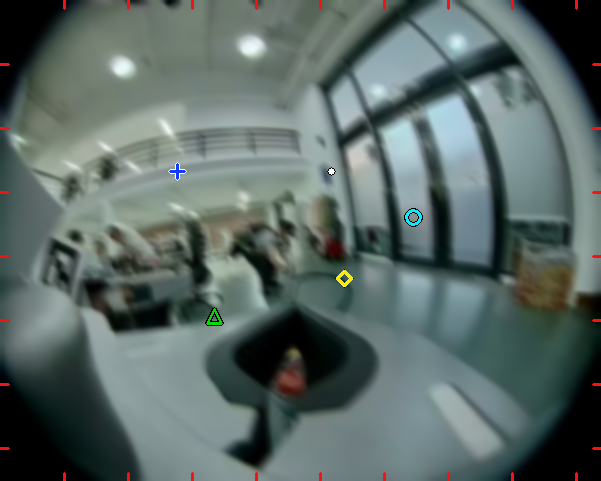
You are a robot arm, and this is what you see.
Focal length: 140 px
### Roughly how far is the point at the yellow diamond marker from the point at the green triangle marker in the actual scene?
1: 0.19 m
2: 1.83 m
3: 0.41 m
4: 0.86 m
2: 1.83 m

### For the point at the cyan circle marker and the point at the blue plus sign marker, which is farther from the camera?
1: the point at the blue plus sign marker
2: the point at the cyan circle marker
1: the point at the blue plus sign marker

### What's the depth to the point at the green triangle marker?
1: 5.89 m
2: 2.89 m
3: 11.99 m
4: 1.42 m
4: 1.42 m

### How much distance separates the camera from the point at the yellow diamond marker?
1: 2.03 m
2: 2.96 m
1: 2.03 m

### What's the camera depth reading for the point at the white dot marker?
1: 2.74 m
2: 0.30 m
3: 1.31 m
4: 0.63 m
1: 2.74 m

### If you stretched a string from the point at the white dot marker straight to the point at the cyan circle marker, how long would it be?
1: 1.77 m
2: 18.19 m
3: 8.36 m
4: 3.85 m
1: 1.77 m

